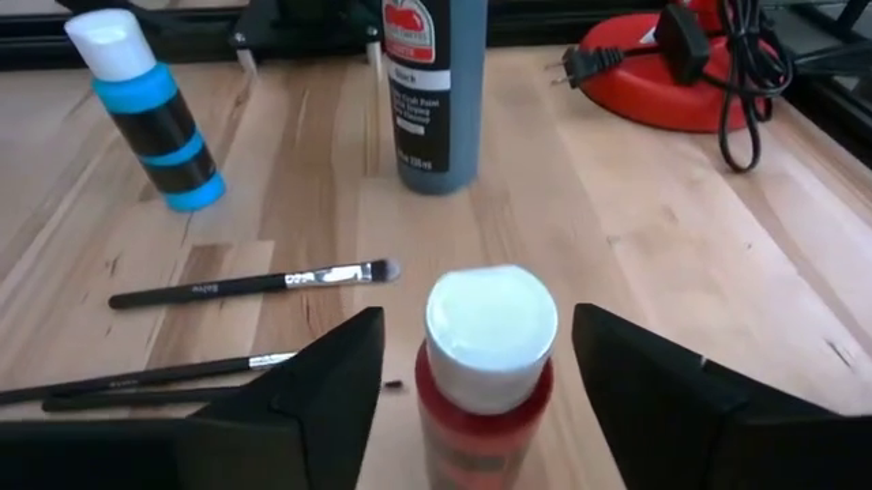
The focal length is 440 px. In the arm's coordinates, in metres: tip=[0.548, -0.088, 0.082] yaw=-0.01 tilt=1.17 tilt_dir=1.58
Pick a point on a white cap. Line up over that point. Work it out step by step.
White cap: at (488, 357)
Spot straight below the gripper: (488, 320)
Gap right in the picture ≈ -0.002 m
Gap up in the picture ≈ -0.021 m
Picture right, in the arm's axes = (cos(yaw), sin(yaw)) = (cos(-0.01), sin(-0.01)) = (1.000, -0.010)
Picture up, in the arm's axes = (-sin(yaw), cos(yaw)) = (0.010, 1.000)
Move = gap right × picture right + gap up × picture up = -0.002 × (1.000, -0.010) + (-0.021) × (0.010, 1.000) = (-0.002, -0.021) m
Target = tip + move = (0.548, -0.088) + (-0.002, -0.021) = (0.546, -0.109) m
Distance to move = √((-0.002)² + (-0.021)²) = 0.021 m
Lined up already (within 0.02 m)? 0.021 ≥ 0.02, so no
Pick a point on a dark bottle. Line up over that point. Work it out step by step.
Dark bottle: at (436, 95)
Spot straight below the gripper: (488, 320)
Gap right in the picture ≈ -0.015 m
Gap up in the picture ≈ 0.138 m
Picture right, in the arm's axes = (cos(yaw), sin(yaw)) = (cos(-0.01), sin(-0.01)) = (1.000, -0.010)
Picture up, in the arm's axes = (-sin(yaw), cos(yaw)) = (0.010, 1.000)
Move = gap right × picture right + gap up × picture up = -0.015 × (1.000, -0.010) + 0.138 × (0.010, 1.000) = (-0.014, 0.138) m
Target = tip + move = (0.548, -0.088) + (-0.014, 0.138) = (0.534, 0.050) m
Distance to move = √((-0.014)² + 0.138²) = 0.139 m
Lined up already (within 0.02 m)? 0.139 ≥ 0.02, so no
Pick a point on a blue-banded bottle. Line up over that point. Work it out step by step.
Blue-banded bottle: at (147, 116)
Spot straight below the gripper: (488, 320)
Gap right in the picture ≈ -0.156 m
Gap up in the picture ≈ 0.129 m
Picture right, in the arm's axes = (cos(yaw), sin(yaw)) = (cos(-0.01), sin(-0.01)) = (1.000, -0.010)
Picture up, in the arm's axes = (-sin(yaw), cos(yaw)) = (0.010, 1.000)
Move = gap right × picture right + gap up × picture up = -0.156 × (1.000, -0.010) + 0.129 × (0.010, 1.000) = (-0.155, 0.131) m
Target = tip + move = (0.548, -0.088) + (-0.155, 0.131) = (0.393, 0.043) m
Distance to move = √((-0.155)² + 0.131²) = 0.203 m
Lined up already (within 0.02 m)? 0.203 ≥ 0.02, so no
